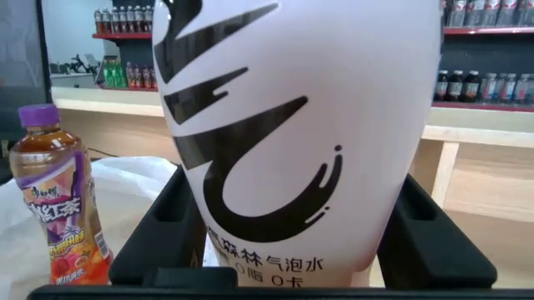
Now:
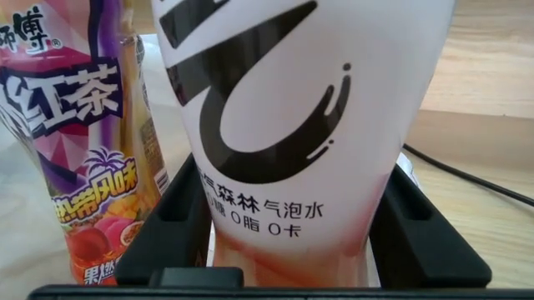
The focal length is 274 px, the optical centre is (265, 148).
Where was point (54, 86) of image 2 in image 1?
[57, 206]
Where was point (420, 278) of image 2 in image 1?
on the gripper
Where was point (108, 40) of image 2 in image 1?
[78, 189]
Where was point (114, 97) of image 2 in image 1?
[78, 207]
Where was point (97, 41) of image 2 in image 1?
[73, 190]
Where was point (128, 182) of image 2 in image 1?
[80, 239]
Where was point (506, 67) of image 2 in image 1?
hidden
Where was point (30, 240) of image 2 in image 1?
[29, 268]
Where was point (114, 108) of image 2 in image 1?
[77, 211]
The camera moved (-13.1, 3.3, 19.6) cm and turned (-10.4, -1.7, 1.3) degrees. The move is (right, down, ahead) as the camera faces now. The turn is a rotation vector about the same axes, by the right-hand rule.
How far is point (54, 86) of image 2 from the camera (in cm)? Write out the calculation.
Match in image 1: (57, 206)
Lens distortion: small
Corrected for the turn = (57, 206) rotated by (10.4, 1.7, -1.3) degrees = (75, 159)
Disparity in y = 159 - 86 = 73 px
Pixels from centre = 159 - 148 = 11 px
Depth = (focal length × move down - pixels from centre × move ahead) / disparity = (274 × 3.3 - 11 × 19.6) / 73 = (904.2 - 215.6) / 73 = 688.6 / 73 = 9.4 cm
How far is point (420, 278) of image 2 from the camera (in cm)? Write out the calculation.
Match in image 1: it moves with the camera, so can't triangulate
Estimated depth ≈ 6.6 cm
